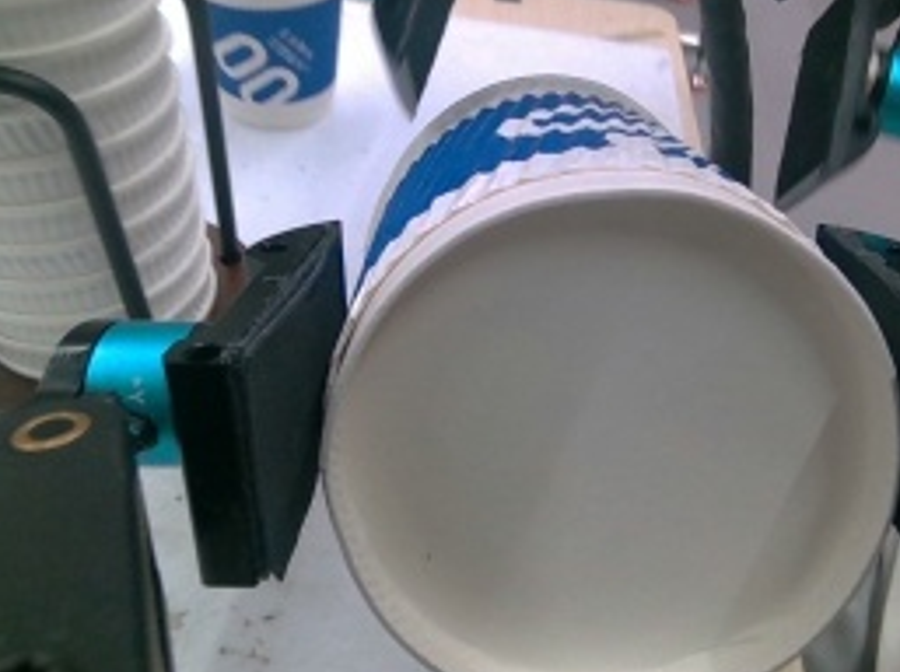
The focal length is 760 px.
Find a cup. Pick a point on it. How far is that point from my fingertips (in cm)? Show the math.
Where the fingertips would meet: pixel (572, 319), depth: about 11.4 cm
Cup: pixel (607, 428), depth: about 7.8 cm
Forward = object depth - fingertip depth = 7.8 - 11.4 = -3.6 cm
Right of the fingertips: about 0.1 cm
Down from the fingertips: about 0.9 cm
Total distance = sqrt(forward^2 + right^2 + down^2) = sqrt((-3.6)^2 + 0.1^2 + 0.9^2) = 3.7 cm
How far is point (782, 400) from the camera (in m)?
0.078
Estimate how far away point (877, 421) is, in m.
0.077
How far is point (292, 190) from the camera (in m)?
0.356
